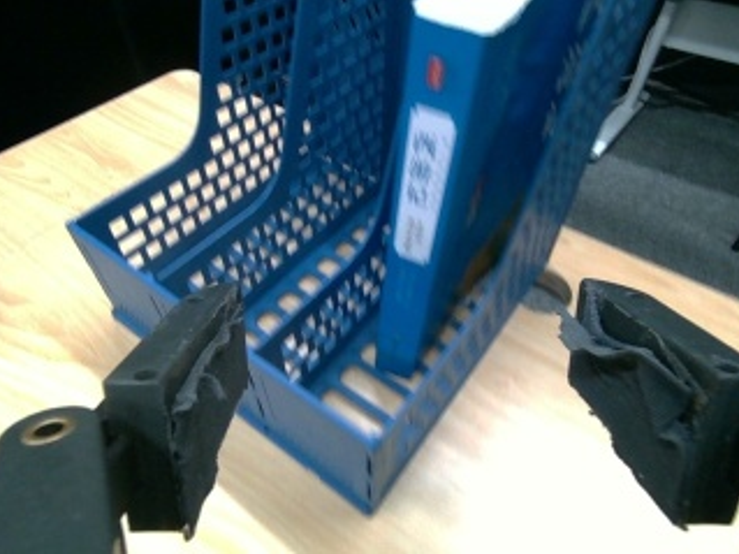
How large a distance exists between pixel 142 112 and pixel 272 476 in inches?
18.48

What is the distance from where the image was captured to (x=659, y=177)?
1642 millimetres

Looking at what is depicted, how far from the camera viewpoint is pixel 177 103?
605mm

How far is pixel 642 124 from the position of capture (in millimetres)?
1857

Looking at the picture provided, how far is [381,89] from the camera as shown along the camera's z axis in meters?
0.400

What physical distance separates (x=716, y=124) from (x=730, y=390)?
2.265m

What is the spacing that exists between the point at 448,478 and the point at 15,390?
0.305 metres

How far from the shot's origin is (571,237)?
0.452 meters

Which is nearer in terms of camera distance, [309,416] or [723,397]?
[723,397]

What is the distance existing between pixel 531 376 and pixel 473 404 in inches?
1.94

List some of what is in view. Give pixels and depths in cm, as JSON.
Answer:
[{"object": "blue book", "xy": [434, 216], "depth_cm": 25.1}]

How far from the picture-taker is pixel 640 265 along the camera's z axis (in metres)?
0.430

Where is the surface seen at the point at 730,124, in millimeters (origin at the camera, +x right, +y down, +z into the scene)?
(1345, -570, 1863)

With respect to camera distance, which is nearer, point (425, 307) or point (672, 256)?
point (425, 307)

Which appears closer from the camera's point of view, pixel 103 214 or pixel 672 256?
pixel 103 214

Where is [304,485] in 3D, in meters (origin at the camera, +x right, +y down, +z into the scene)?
(-0.040, 0.128, 0.308)

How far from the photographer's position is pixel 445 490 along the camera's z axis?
0.307 metres

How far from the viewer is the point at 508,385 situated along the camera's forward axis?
35.4cm
